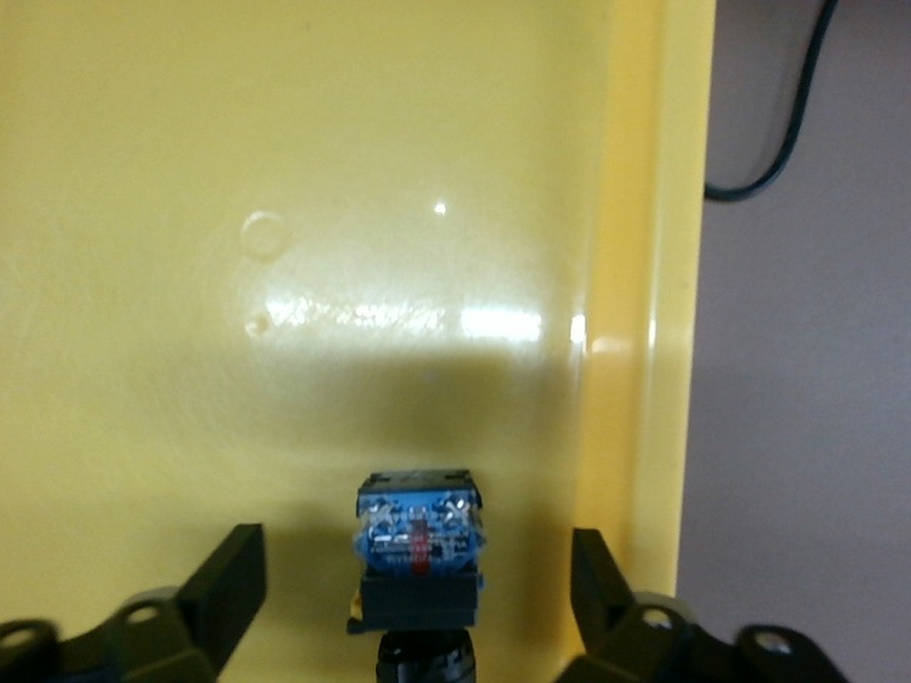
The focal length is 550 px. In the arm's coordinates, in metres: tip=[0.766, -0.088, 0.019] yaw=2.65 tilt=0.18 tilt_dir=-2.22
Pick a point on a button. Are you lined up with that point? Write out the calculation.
Button: pixel (417, 549)
Spot straight below the gripper: (422, 544)
Offset right in the image ≈ -0.001 m
Offset up in the image ≈ 0.002 m
Image right, in the arm's axes = (cos(yaw), sin(yaw)) = (cos(2.65), sin(2.65)) = (-0.882, 0.472)
Image up, in the arm's axes = (-sin(yaw), cos(yaw)) = (-0.472, -0.882)
Move = offset right × image right + offset up × image up = -0.001 × (-0.882, 0.472) + 0.002 × (-0.472, -0.882) = (0.000, -0.002) m
Goal = tip + move = (0.766, -0.088) + (0.000, -0.002) = (0.766, -0.090) m
Length of the move = √(0.000² + (-0.002)²) = 0.002 m
Lined up (within 0.02 m)? 0.002 < 0.02, so yes
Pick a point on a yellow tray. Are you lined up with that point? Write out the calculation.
Yellow tray: pixel (357, 214)
Spot straight below the gripper: (422, 544)
Offset right in the image ≈ -0.020 m
Offset up in the image ≈ 0.104 m
Image right, in the arm's axes = (cos(yaw), sin(yaw)) = (cos(2.65), sin(2.65)) = (-0.882, 0.472)
Image up, in the arm's axes = (-sin(yaw), cos(yaw)) = (-0.472, -0.882)
Move = offset right × image right + offset up × image up = -0.020 × (-0.882, 0.472) + 0.104 × (-0.472, -0.882) = (-0.031, -0.101) m
Goal = tip + move = (0.766, -0.088) + (-0.031, -0.101) = (0.735, -0.189) m
Length of the move = √((-0.031)² + (-0.101)²) = 0.106 m
Lined up (within 0.02 m)? 0.106 ≥ 0.02, so no
